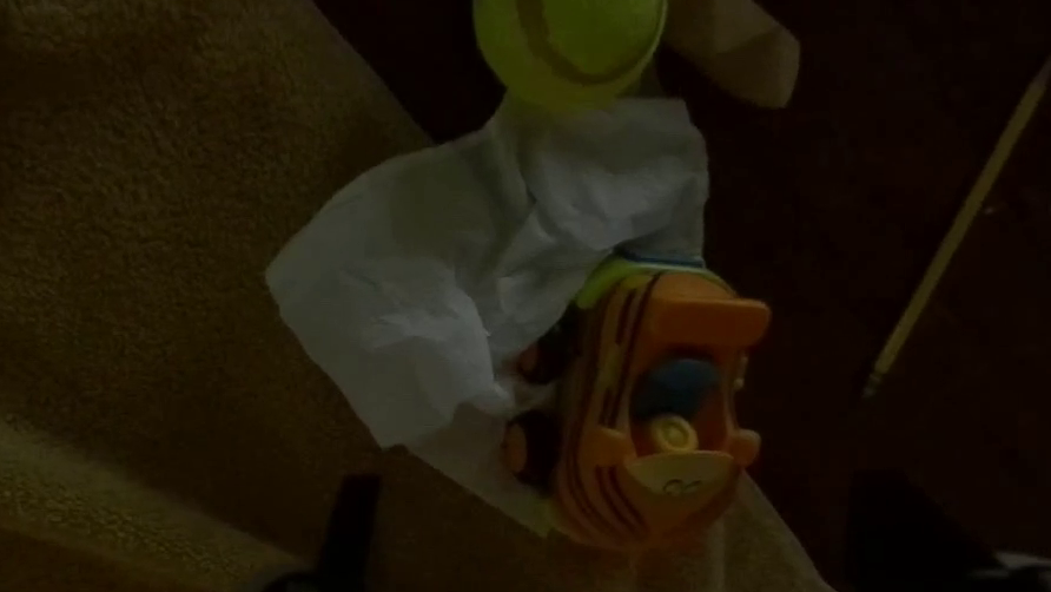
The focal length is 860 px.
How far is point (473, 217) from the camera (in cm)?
31.8
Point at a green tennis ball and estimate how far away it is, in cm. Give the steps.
Position in the image: (570, 13)
Edges: (476, 34), (661, 34)
Apparent size = 661 - 476 = 185 px
Actual size ~ 5.8 cm
Depth = focal length * actual size / apparent size = 860 * 5.8 / 185 = 27.0 cm
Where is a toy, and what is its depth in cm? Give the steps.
Position in the image: (638, 455)
Edges: (613, 549), (662, 262)
Apparent size = sqrt((662 - 613)**2 + (549 - 262)**2) = 291 px
Actual size ~ 11.2 cm
Depth = focal length * actual size / apparent size = 860 * 11.2 / 291 = 33.1 cm
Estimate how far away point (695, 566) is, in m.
0.403
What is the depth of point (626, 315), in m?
0.312
